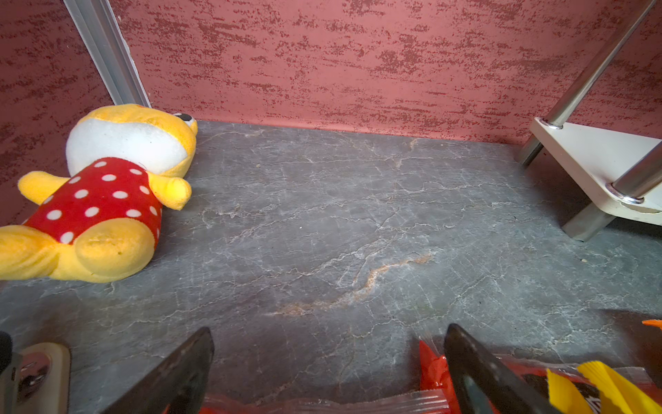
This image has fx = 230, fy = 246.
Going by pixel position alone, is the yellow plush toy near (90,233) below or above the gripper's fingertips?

above

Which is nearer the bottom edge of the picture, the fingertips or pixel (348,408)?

pixel (348,408)

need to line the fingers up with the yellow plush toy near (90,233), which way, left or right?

left

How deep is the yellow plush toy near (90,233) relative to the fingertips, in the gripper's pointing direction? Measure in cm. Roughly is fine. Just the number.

7

